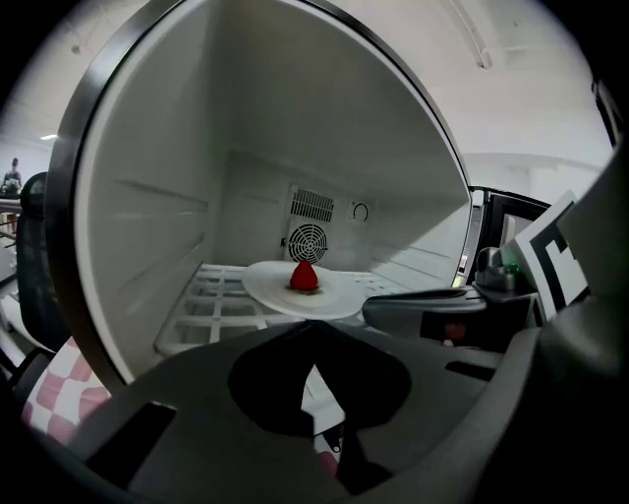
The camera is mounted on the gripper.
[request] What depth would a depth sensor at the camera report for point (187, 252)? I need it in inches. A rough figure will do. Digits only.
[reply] 5
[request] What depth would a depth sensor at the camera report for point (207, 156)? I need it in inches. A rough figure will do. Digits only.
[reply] 4
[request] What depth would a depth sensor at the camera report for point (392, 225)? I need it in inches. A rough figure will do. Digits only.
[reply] 12
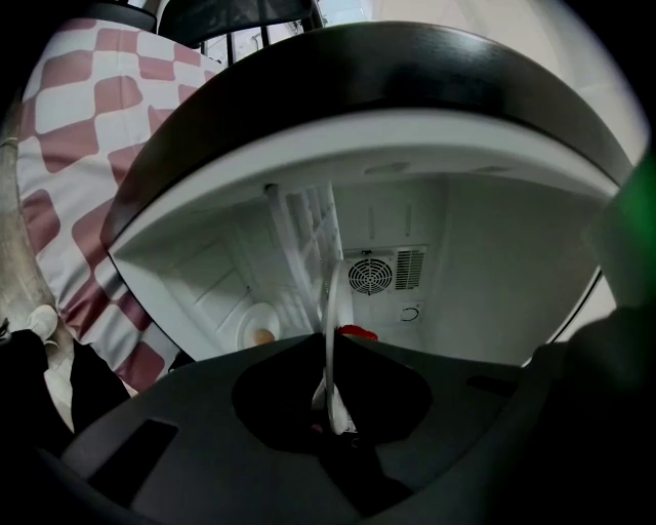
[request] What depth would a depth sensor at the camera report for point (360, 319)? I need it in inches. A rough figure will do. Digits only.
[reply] 14
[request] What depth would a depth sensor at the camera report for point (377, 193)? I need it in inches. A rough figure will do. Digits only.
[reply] 8
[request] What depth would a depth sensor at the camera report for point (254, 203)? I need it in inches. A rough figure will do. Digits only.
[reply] 10
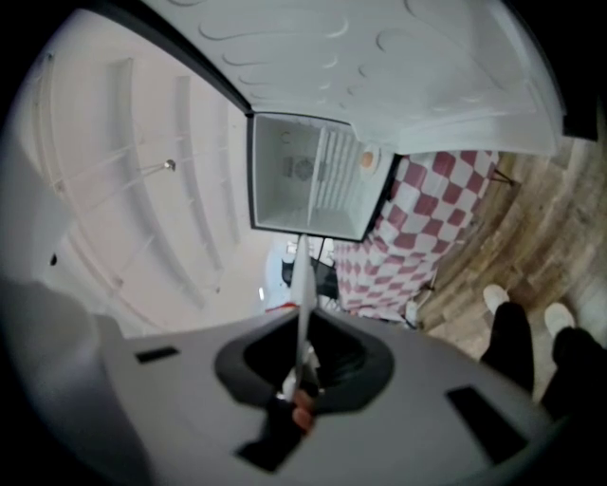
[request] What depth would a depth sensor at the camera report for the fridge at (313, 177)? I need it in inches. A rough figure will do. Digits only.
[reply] 22
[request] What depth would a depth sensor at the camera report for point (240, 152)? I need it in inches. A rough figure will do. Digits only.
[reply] 115
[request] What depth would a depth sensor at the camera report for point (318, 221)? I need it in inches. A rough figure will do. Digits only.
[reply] 23
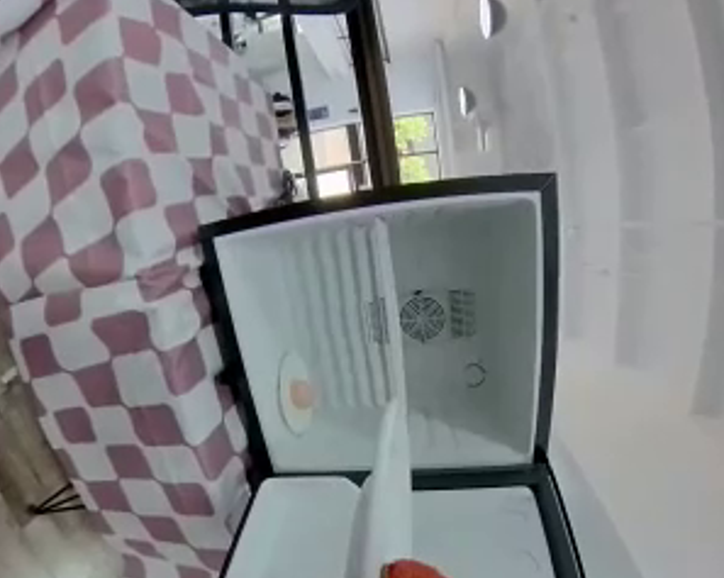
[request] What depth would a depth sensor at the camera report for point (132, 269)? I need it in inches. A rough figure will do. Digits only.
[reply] 16
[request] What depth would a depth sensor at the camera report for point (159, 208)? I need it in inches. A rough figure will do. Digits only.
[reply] 18
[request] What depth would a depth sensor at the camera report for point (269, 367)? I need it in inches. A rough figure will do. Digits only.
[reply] 23
